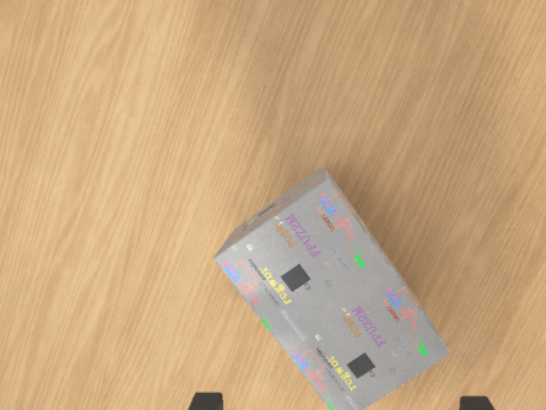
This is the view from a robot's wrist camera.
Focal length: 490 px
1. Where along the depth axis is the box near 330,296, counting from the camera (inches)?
10.1 inches
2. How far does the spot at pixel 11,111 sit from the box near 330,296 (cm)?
23.8 centimetres
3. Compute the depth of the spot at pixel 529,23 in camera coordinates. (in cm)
30.1 centimetres
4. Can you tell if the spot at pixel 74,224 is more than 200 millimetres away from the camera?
yes
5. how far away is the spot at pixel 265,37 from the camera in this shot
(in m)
0.315 metres
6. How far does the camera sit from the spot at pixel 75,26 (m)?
0.323 metres
